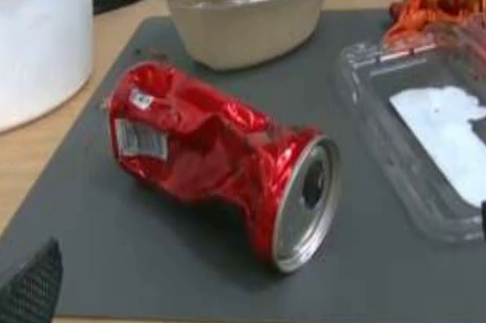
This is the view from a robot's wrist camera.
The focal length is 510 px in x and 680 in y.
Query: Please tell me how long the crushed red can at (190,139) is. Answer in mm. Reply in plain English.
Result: I make the crushed red can at (190,139) about 133 mm.
